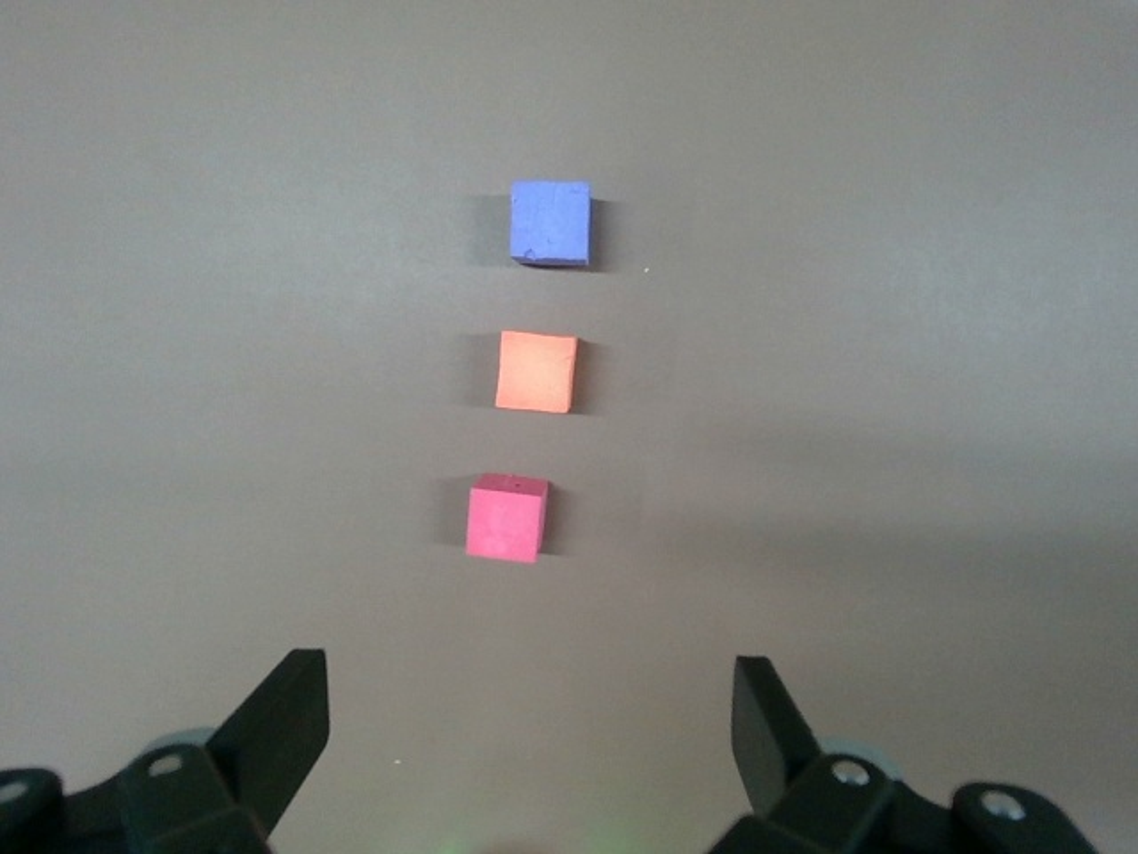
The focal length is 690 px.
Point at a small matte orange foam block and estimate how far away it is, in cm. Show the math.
Pixel: (536, 363)
Edges: (533, 410), (539, 334)
Apparent span = sqrt((539 - 533)**2 + (410 - 334)**2) = 76 px
True span ~ 6.1 cm
Distance = focal length * true span / apparent span = 690 * 6.1 / 76 = 55.4 cm
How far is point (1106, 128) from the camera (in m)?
0.560
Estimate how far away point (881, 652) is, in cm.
63.5
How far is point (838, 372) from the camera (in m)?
0.599
